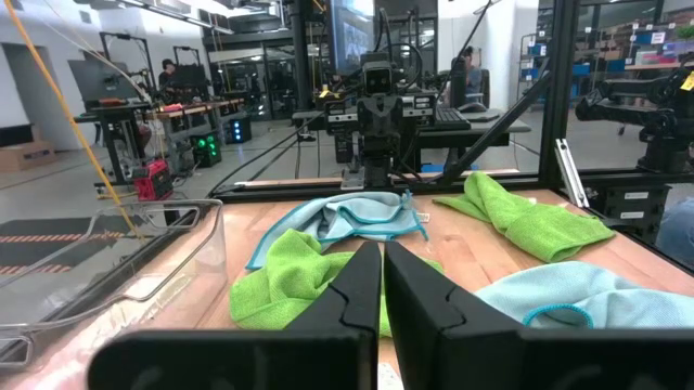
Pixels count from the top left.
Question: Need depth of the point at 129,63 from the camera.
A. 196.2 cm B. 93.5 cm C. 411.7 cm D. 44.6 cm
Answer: C. 411.7 cm

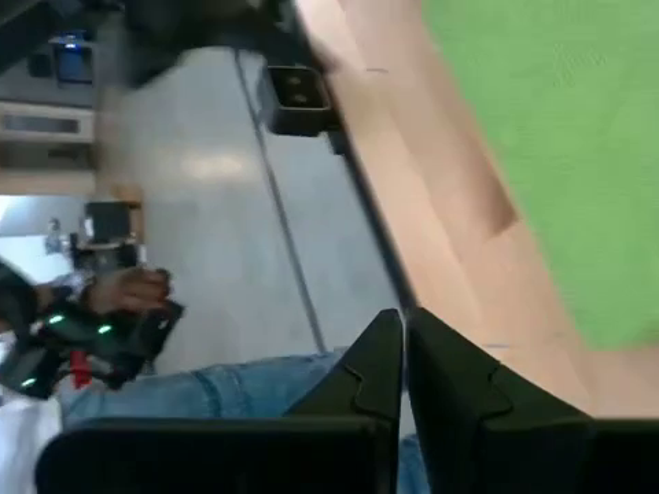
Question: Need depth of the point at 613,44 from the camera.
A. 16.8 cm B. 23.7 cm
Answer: A. 16.8 cm

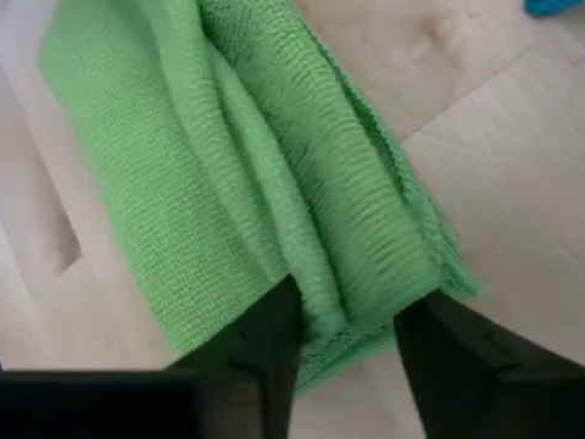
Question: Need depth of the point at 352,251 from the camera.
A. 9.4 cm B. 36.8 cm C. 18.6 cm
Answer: A. 9.4 cm

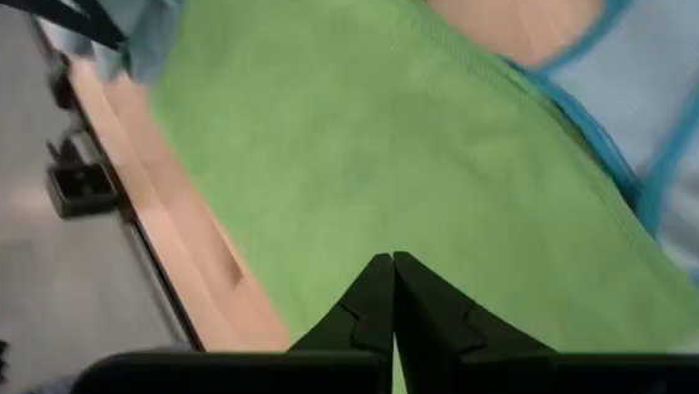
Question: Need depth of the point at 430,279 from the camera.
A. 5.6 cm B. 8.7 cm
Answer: B. 8.7 cm

